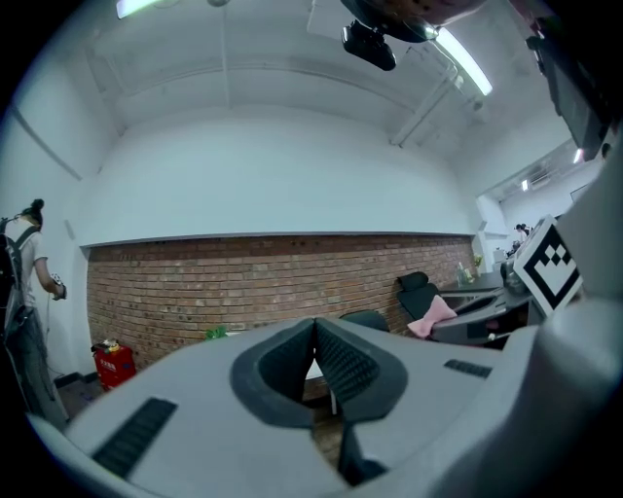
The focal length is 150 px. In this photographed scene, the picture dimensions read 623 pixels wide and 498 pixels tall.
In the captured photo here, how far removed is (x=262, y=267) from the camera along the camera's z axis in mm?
1028

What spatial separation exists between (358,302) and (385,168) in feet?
4.738

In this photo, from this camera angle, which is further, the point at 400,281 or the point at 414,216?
the point at 414,216

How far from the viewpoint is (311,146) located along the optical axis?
125.1 centimetres

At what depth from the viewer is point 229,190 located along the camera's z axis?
3.159ft

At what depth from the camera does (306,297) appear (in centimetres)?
104.7

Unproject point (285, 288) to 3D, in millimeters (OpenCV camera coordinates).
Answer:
(-195, 301, 1030)

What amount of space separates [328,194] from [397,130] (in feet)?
6.025

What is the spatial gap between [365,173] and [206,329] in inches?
74.83

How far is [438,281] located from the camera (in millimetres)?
1413

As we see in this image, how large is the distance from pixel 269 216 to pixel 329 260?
57.0 cm

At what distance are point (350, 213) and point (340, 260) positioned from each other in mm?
393

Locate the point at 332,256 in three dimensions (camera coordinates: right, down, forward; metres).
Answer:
(0.160, 0.075, 1.176)

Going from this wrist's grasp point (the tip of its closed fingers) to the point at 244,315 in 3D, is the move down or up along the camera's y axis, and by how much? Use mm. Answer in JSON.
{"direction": "down", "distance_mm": 426}

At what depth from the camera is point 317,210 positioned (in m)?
1.090

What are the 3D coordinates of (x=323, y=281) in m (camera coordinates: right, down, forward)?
(0.085, 0.267, 1.108)

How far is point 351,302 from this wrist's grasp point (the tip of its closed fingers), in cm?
112.2

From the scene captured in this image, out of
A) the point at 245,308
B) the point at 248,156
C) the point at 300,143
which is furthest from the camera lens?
the point at 300,143

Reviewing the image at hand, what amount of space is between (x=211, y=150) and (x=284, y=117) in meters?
0.866

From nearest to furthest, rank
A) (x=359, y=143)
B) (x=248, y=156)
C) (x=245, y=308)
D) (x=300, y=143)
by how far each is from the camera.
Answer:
(x=245, y=308), (x=248, y=156), (x=300, y=143), (x=359, y=143)

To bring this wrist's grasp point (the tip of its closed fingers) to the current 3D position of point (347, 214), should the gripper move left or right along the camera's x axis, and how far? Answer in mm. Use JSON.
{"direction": "right", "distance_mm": 269}

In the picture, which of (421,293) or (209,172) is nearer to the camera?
(209,172)

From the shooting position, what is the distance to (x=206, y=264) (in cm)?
93.5

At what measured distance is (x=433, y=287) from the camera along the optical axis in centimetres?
114.5

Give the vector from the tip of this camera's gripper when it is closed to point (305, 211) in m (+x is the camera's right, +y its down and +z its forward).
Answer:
(-0.063, -0.317, 0.953)

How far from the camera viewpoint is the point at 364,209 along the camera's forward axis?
120.5cm
